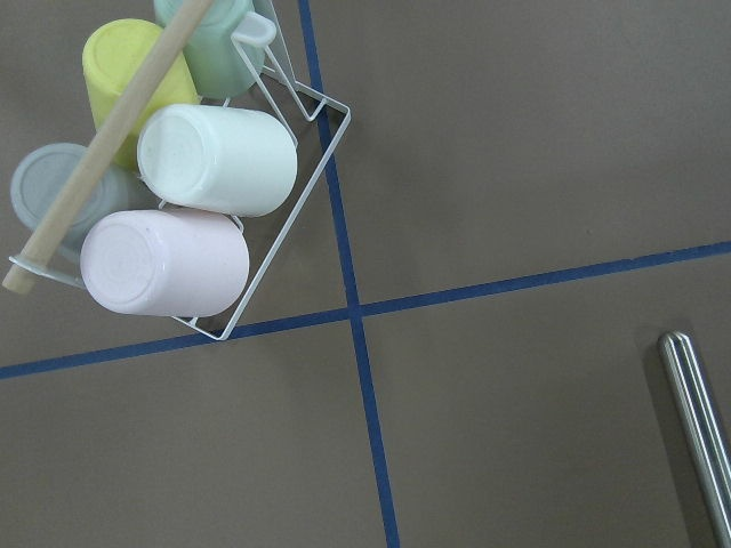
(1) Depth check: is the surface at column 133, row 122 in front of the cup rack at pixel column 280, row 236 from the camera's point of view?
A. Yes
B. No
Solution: A.
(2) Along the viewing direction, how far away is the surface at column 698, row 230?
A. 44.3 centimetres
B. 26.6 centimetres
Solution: A.
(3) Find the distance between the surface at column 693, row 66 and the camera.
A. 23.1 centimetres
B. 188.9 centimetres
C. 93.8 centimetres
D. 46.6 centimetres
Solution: D.
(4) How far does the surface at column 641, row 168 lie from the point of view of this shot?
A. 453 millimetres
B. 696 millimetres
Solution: A.
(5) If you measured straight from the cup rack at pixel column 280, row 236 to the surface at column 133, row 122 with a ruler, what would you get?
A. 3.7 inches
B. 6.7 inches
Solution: B.
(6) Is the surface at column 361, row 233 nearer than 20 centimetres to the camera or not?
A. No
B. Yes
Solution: A.
